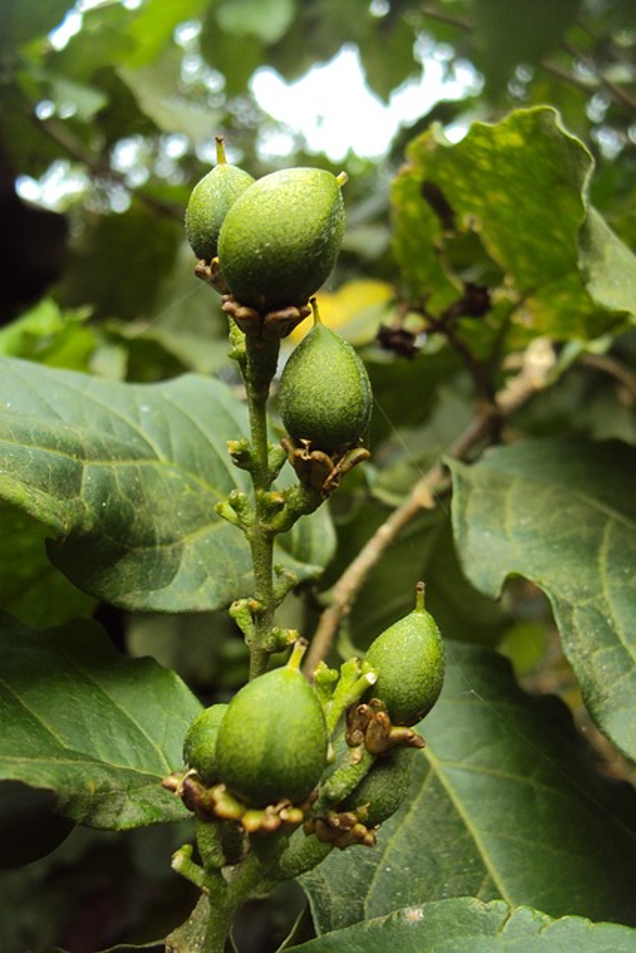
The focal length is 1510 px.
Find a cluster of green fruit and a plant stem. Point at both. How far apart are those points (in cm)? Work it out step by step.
Cluster of green fruit: pixel (279, 292), depth ≈ 21.0 cm
Plant stem: pixel (261, 487), depth ≈ 23.0 cm
Gap across the image ≈ 2.7 cm
Depth gap = 23.0 − 21.0 = 2.0 cm
Straight-line distance = √(gap across the image² + depth gap²) = √(2.7² + 2.0²) = 3.4 cm
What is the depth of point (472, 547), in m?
0.284
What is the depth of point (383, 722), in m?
0.209
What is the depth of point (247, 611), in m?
0.228
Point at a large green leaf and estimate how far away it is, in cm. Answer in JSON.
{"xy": [504, 215], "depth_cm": 32.1}
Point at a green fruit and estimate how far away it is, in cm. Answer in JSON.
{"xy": [273, 739], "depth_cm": 19.1}
